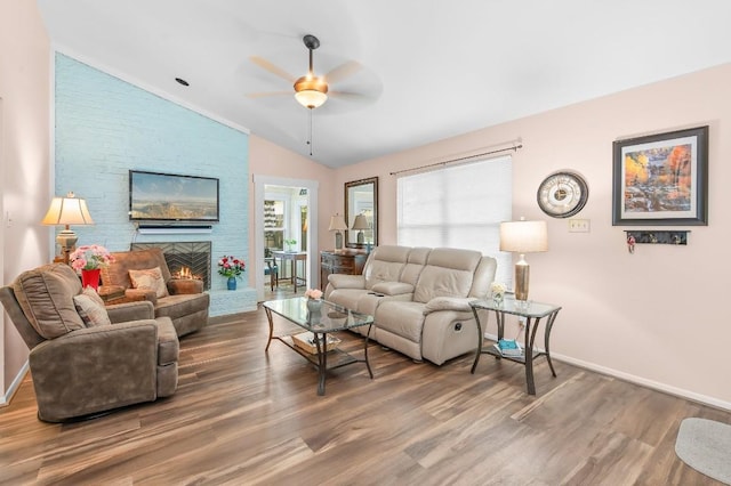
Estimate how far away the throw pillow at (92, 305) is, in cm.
246.5
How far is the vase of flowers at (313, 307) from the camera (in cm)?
323.0
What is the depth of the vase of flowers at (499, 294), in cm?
309.2
